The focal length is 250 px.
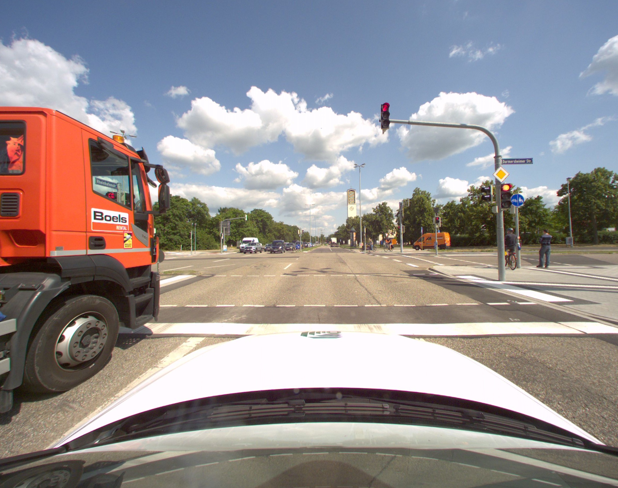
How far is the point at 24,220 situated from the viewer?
248 cm

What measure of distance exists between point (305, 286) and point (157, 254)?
4646 millimetres

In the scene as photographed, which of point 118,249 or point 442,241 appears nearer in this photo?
point 118,249

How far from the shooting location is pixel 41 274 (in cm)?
252

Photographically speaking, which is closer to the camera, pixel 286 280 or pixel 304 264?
pixel 286 280

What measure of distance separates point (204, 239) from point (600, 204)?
65446mm

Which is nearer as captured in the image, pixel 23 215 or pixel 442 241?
pixel 23 215

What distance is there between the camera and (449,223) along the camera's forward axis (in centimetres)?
4853

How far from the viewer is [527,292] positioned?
6.37 m

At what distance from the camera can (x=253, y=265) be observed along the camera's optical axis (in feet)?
47.9

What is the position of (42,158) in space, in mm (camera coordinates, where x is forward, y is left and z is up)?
(2505, 2624, 830)

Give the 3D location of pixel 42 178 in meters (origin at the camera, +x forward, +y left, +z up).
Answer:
(2.51, 2.62, 0.63)

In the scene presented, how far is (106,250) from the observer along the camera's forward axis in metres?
3.10

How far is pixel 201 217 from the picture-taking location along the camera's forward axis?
62.0 meters

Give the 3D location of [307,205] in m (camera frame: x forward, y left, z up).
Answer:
(57.83, 0.34, 9.04)

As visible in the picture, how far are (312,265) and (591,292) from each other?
1084cm

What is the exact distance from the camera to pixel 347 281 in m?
8.64

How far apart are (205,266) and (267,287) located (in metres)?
8.70

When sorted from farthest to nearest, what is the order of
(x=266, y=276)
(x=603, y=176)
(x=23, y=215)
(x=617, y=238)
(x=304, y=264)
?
(x=617, y=238) → (x=603, y=176) → (x=304, y=264) → (x=266, y=276) → (x=23, y=215)

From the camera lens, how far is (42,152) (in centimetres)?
251

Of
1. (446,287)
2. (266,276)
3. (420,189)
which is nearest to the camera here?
(446,287)

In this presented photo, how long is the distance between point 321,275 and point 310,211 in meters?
48.3

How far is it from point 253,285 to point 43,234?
6.06 meters
